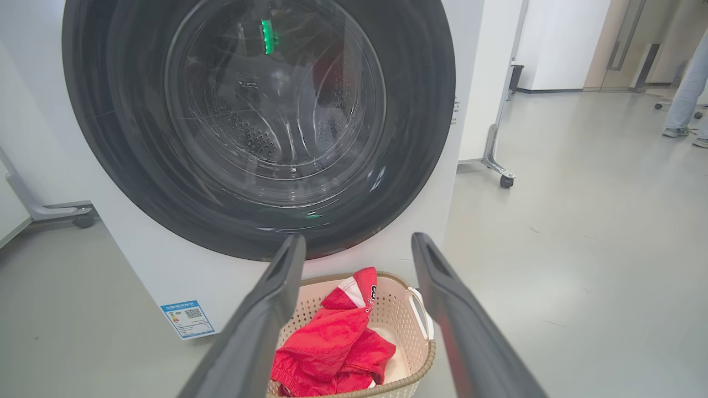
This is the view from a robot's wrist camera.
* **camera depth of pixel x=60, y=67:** 11.2 inches
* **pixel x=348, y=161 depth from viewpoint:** 17.7 inches
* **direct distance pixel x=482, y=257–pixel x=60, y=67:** 35.4 inches
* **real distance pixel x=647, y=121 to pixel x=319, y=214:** 116.4 inches
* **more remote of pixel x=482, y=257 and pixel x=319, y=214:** pixel x=482, y=257
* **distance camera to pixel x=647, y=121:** 81.0 inches
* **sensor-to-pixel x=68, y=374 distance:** 19.2 inches
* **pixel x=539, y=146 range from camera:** 61.0 inches
